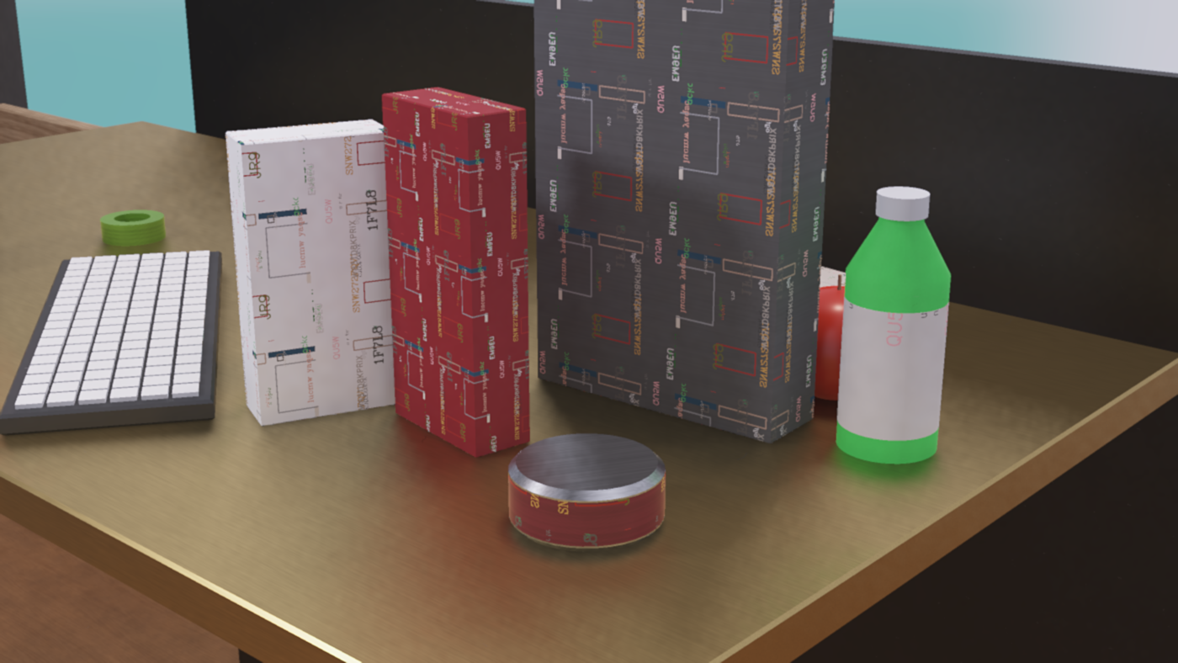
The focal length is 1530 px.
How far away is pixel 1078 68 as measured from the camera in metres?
1.184

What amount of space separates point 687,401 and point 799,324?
0.089 metres

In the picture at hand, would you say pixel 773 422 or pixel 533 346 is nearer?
pixel 773 422

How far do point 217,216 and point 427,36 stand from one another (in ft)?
1.113

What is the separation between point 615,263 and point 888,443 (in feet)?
0.679

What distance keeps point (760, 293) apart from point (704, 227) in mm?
53

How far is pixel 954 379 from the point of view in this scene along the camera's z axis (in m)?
1.047

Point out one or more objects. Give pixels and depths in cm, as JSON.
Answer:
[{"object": "box", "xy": [458, 266], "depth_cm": 88.9}, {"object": "keyboard", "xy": [121, 346], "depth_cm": 106.7}]

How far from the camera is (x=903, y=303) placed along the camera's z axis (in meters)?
0.878

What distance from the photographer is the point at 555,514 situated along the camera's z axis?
793mm

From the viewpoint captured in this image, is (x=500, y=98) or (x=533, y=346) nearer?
(x=533, y=346)

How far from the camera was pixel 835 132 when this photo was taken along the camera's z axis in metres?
1.345

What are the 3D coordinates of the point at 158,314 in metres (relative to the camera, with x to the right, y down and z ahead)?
(-0.317, -0.013, 1.127)

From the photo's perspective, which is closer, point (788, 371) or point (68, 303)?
point (788, 371)

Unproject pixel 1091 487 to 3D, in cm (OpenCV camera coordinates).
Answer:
(41.5, 12.9, 126.2)

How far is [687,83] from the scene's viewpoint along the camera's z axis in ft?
2.979

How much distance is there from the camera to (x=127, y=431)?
95.7 centimetres

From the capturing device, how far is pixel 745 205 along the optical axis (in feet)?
2.967
